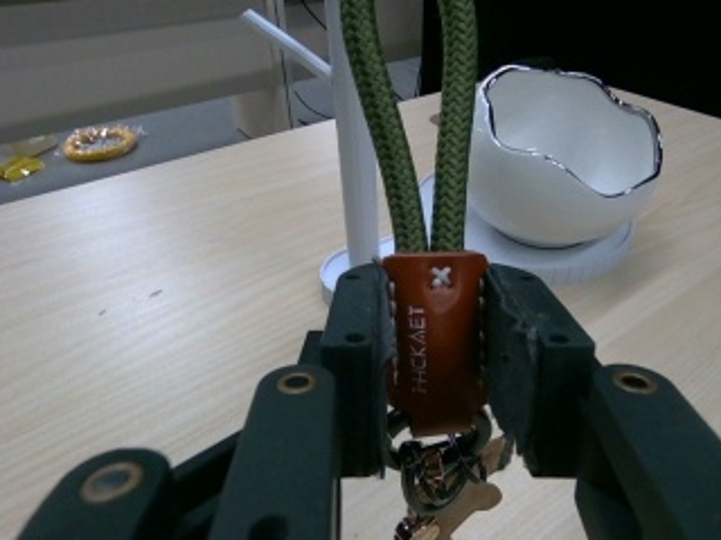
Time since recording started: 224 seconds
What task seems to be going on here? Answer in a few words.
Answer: Moving a keychain with a gripper
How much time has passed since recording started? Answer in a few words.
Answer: 224 seconds
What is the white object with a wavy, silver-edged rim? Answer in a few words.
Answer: A white bowl
Let me know how far beyond the keychain seen at (433, 338) pixel (1, 385) sits along the viewing direction. Round it.
Answer: 18 cm
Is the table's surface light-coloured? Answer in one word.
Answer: Yes
